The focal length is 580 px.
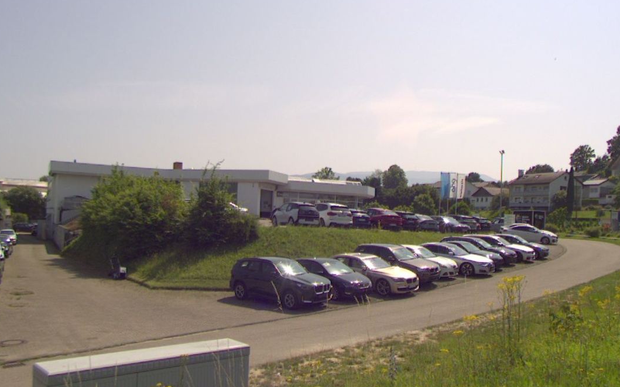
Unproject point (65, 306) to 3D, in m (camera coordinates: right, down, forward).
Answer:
(-8.73, 3.89, 20.37)

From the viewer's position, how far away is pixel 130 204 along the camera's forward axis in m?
31.9

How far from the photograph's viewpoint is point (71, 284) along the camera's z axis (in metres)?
26.2

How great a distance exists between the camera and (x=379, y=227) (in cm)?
3694

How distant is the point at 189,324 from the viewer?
1793 centimetres

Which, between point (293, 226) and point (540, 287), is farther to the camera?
point (293, 226)

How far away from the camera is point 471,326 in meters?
17.1

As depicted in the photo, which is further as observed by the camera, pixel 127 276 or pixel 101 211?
pixel 101 211

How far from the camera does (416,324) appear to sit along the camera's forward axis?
17.7 metres

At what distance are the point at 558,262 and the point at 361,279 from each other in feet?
59.5

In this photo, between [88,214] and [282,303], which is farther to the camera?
[88,214]

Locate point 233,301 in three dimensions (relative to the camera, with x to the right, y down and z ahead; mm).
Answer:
(-2955, 4008, 22080)

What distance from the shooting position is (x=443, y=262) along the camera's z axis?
2829 centimetres

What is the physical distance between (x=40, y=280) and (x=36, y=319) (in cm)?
1034

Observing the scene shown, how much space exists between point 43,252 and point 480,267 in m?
34.4

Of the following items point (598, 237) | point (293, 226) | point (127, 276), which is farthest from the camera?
point (598, 237)

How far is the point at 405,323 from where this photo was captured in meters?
17.7

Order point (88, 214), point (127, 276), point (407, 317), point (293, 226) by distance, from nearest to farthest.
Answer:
point (407, 317)
point (127, 276)
point (293, 226)
point (88, 214)

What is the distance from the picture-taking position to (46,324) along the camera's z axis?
1735 centimetres

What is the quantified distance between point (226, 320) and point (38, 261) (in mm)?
24080

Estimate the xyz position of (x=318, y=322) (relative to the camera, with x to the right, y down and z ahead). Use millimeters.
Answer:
(260, 3925, 18148)

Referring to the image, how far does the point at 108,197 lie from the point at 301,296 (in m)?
19.8

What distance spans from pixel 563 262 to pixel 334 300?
19184 mm
